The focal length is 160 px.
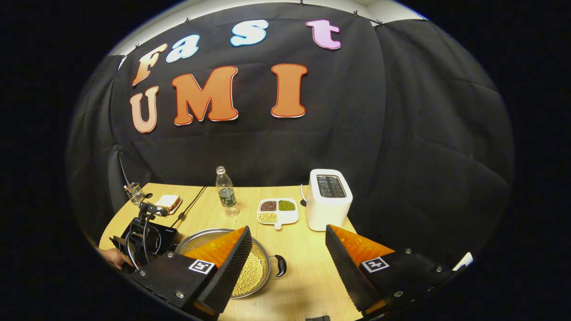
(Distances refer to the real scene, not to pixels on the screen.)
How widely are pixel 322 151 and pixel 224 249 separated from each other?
730 millimetres

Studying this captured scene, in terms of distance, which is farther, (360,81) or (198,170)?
(198,170)

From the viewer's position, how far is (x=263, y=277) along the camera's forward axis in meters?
0.25

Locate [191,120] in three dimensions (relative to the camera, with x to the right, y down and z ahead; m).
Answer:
(-0.450, -0.228, 0.635)

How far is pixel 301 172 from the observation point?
2.671 ft

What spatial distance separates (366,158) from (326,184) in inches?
19.26

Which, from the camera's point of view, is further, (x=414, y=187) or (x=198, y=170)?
(x=198, y=170)

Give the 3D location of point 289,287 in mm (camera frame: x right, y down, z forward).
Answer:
(11, 324, 238)

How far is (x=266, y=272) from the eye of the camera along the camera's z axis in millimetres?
257

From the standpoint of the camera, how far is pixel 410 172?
57.0 centimetres

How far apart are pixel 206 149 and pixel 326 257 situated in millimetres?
727

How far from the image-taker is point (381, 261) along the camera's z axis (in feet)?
0.19

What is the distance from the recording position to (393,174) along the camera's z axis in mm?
677

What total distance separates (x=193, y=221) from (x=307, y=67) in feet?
2.83

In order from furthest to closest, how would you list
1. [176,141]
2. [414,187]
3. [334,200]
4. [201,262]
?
[176,141] > [414,187] > [334,200] > [201,262]

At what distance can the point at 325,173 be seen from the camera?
1.705ft

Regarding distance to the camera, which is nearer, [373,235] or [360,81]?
[360,81]

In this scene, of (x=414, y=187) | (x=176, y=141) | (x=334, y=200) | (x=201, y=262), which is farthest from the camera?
(x=176, y=141)

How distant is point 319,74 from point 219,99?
1.519 feet

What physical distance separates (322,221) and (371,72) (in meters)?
0.82

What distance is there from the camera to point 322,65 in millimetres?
589

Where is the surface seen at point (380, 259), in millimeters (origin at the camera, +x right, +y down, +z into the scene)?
(58, 64, 62)

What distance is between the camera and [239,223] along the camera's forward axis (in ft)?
1.57
